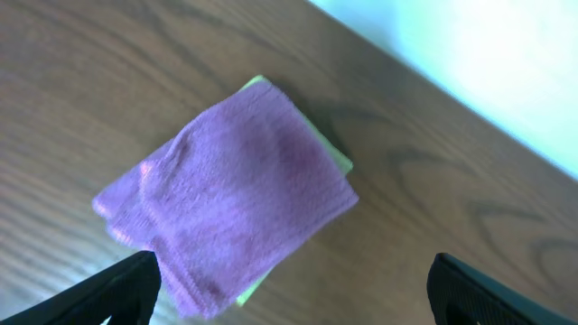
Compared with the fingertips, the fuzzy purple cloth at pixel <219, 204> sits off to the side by 4.5cm to the left.
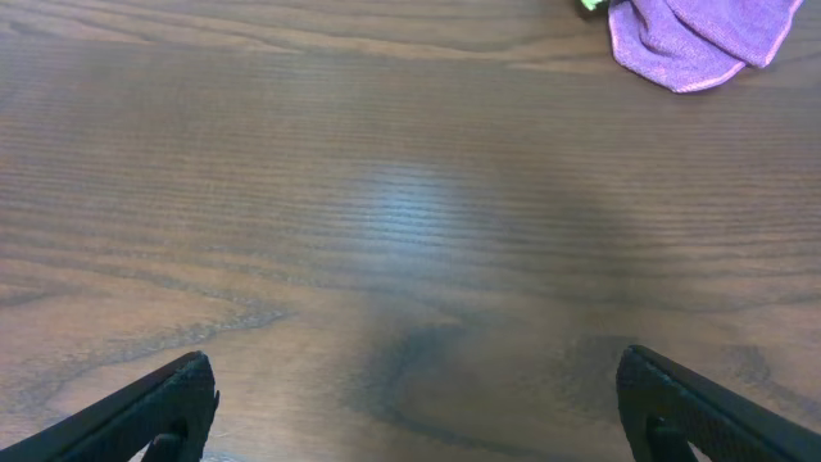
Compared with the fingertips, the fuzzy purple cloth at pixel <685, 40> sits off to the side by 18.1cm to the right.
